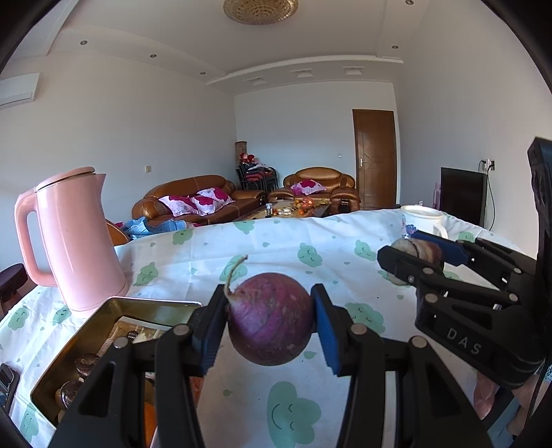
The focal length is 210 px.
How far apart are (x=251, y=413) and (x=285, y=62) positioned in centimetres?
417.6

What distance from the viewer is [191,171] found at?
10.739 ft

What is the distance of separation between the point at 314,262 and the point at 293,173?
4.177 m

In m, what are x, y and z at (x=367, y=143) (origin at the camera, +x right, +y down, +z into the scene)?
(1.980, -1.879, 3.656)

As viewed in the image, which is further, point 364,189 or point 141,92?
point 364,189

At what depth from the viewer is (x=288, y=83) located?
364.4cm

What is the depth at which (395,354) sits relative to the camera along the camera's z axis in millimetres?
62

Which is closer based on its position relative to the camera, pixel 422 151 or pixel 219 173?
pixel 422 151

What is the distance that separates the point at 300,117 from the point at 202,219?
3.140 m

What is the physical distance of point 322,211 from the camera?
2.168m

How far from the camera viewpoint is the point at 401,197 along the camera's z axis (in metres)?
3.661

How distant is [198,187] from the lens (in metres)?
3.048

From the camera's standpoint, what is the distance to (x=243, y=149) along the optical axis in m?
4.496

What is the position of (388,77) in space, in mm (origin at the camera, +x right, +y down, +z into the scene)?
(2360, -3153, 2808)

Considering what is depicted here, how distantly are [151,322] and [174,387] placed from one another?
0.773 feet

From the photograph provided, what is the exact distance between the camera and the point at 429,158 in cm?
227.5

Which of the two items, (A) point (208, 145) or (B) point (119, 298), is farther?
(A) point (208, 145)

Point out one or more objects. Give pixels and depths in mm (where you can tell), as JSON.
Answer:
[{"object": "pink kettle", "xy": [74, 238]}, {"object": "curled stem", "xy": [227, 282]}, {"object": "gold metal tray", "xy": [104, 319], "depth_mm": 194}]
